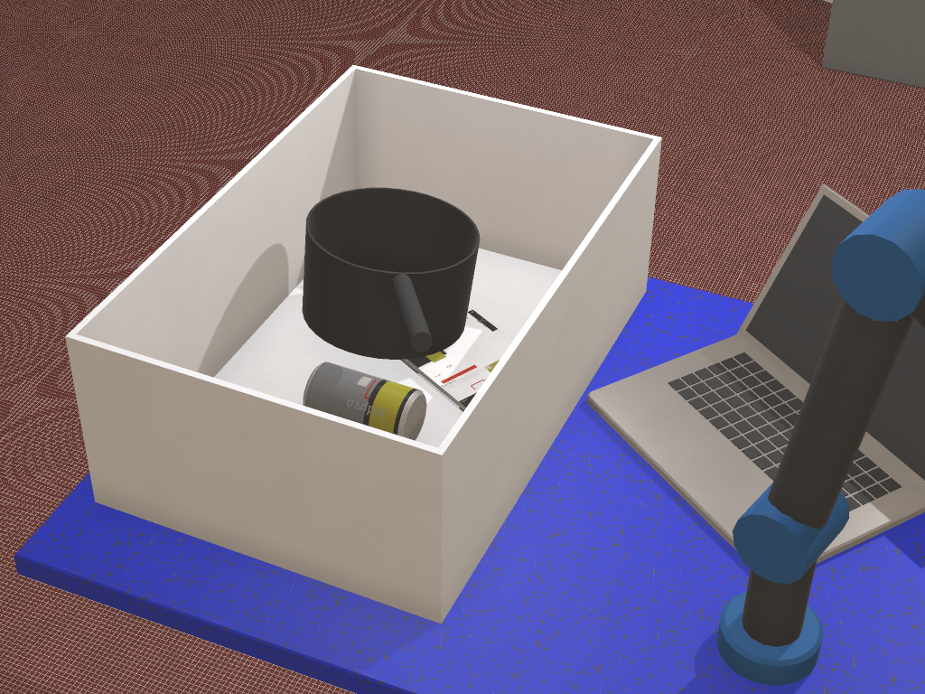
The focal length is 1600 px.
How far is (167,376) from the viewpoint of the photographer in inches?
59.58

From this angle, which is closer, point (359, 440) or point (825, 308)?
point (359, 440)

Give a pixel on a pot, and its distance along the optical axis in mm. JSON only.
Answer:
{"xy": [375, 296], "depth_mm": 1771}

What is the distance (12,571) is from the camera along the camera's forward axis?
253.9 centimetres

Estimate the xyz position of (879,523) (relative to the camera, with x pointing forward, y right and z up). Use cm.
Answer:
(165.2, 42.9, -18.2)

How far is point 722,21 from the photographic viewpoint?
405.4cm

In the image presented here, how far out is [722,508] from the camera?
166.7 centimetres

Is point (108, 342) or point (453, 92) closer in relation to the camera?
point (108, 342)

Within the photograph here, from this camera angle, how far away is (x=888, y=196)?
3.425 metres

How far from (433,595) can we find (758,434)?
44.1cm

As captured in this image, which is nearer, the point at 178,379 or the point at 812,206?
the point at 178,379

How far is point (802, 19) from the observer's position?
406.7cm

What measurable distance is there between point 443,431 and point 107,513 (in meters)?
0.372

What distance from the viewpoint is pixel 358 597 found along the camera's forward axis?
1.579m

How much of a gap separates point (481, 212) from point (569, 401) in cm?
33.9

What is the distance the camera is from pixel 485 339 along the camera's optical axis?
1884 mm

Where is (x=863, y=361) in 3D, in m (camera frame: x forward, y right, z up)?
(1.256, 0.314, -0.012)

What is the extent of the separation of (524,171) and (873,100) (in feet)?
6.685
